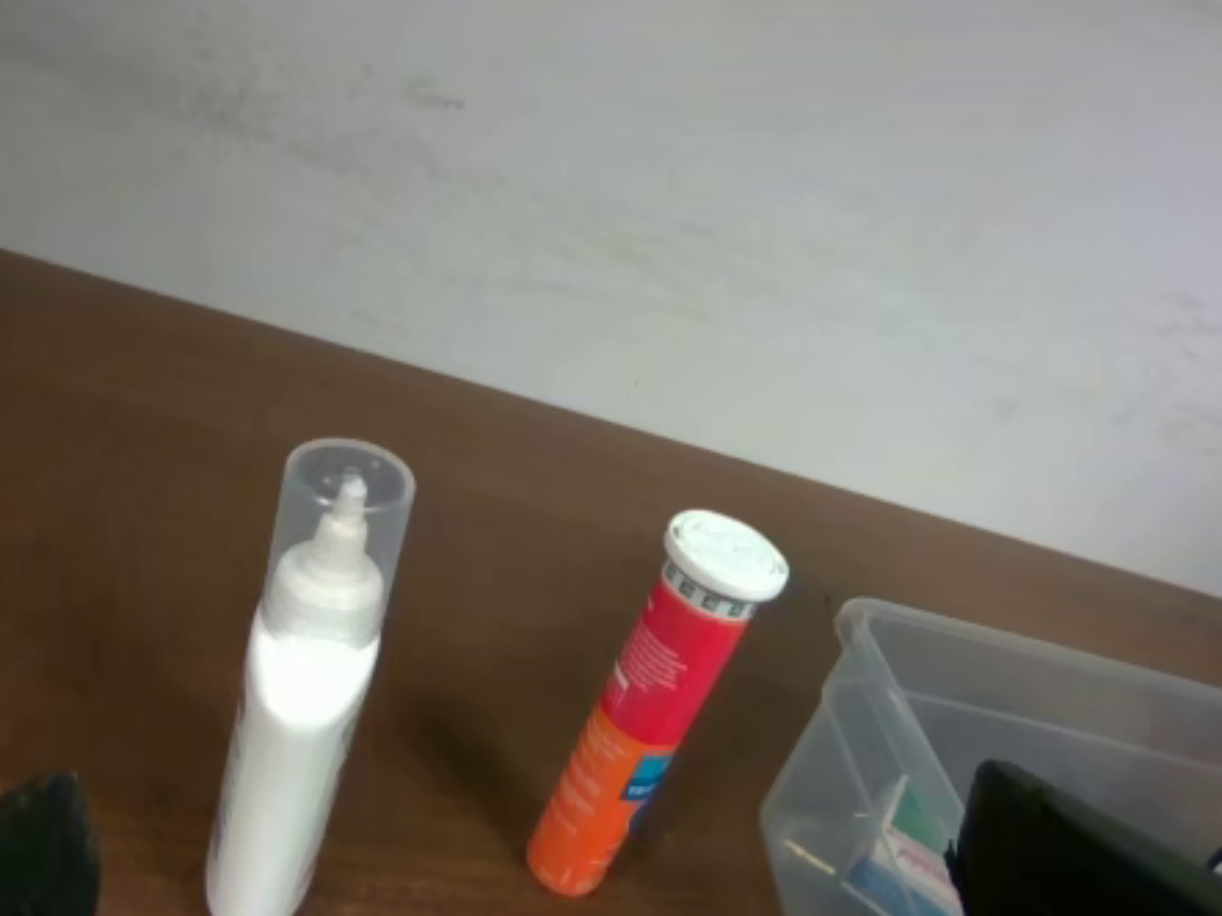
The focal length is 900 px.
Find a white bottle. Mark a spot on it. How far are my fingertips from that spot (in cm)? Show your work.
Where the fingertips would meet: at (526, 815), depth: about 9.5 cm
White bottle: at (351, 486), depth: about 20.0 cm
Ahead = object depth - fingertip depth = 20.0 - 9.5 = 10.5 cm
Right of the fingertips: about -4.0 cm
Down from the fingertips: about -3.6 cm
Distance = sqrt(ahead^2 + right^2 + down^2) = sqrt(10.5^2 + (-4.0)^2 + (-3.6)^2) = 11.8 cm
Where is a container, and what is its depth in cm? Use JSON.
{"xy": [953, 693], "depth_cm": 32.7}
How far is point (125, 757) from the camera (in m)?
0.29
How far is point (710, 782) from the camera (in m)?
0.36
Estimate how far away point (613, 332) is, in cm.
61.4
